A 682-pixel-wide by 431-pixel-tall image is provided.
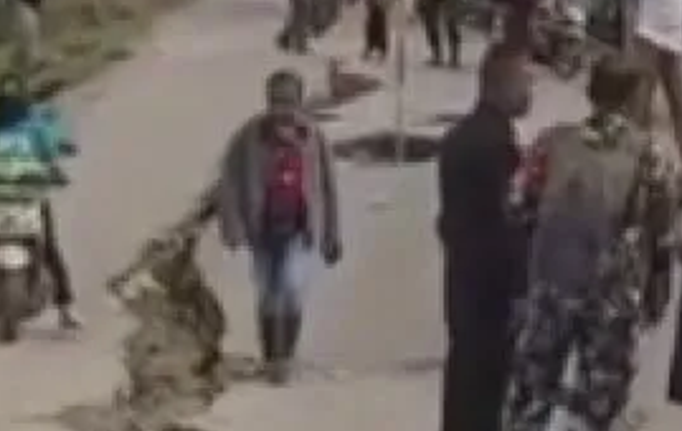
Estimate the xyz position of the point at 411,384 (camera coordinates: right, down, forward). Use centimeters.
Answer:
(34, 80, 1554)

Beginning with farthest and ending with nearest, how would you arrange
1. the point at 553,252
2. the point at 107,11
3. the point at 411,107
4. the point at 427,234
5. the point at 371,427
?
the point at 107,11, the point at 411,107, the point at 427,234, the point at 371,427, the point at 553,252

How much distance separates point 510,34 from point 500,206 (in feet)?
7.11

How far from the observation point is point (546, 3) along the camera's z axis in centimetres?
3209

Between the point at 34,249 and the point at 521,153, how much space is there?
15.1 feet

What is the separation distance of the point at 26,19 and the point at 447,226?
1715 centimetres

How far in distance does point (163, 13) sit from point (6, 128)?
80.8 ft

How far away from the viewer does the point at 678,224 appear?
11912mm

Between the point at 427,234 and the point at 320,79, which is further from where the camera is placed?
the point at 320,79

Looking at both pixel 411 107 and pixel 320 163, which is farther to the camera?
pixel 411 107

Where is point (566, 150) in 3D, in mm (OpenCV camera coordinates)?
(772, -221, 11222)

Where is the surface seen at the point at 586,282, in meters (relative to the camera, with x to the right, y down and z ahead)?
(0.84, 0.23, 11.14)

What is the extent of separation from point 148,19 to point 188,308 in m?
22.1

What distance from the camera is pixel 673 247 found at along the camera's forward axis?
11.7 meters

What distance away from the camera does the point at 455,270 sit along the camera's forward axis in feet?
39.9

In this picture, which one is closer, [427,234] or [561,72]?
[427,234]

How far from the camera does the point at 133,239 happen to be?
19.7 metres

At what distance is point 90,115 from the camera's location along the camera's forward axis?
27.1 metres

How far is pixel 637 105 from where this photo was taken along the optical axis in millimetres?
11693

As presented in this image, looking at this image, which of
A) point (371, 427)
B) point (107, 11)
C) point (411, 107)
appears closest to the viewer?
point (371, 427)

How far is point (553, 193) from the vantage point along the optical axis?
1122 centimetres

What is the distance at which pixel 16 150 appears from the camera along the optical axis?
16040 millimetres

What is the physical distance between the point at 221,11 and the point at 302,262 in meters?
25.2
